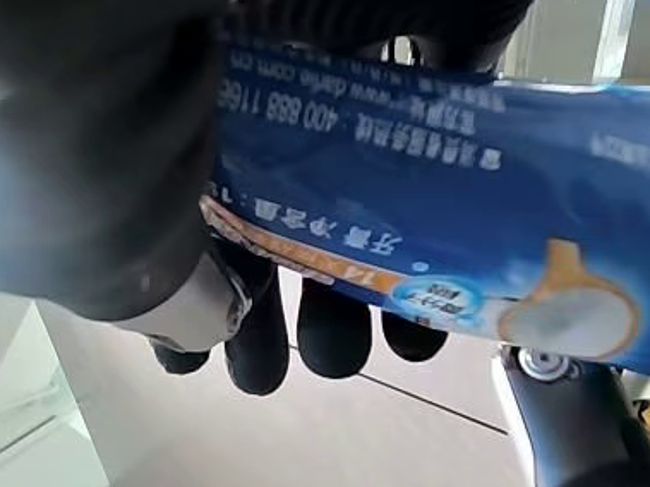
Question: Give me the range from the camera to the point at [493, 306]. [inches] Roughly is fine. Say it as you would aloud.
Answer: four inches

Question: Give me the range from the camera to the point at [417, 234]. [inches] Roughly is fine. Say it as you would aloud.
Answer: four inches

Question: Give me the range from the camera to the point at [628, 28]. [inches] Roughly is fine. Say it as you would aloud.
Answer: twenty-one inches

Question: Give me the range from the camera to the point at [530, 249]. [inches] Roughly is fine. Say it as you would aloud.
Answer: four inches

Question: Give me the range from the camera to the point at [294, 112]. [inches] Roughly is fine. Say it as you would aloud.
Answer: four inches

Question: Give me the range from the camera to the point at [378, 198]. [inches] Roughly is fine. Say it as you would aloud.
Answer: four inches

